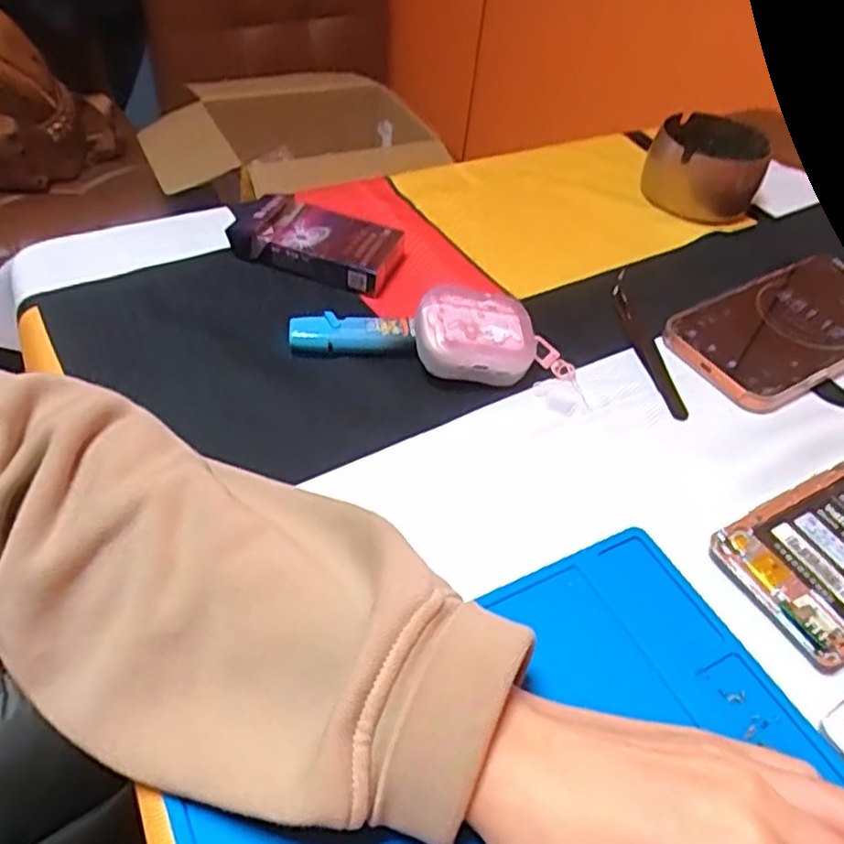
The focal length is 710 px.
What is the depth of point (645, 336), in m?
0.428
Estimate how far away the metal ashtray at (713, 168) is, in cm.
54.7
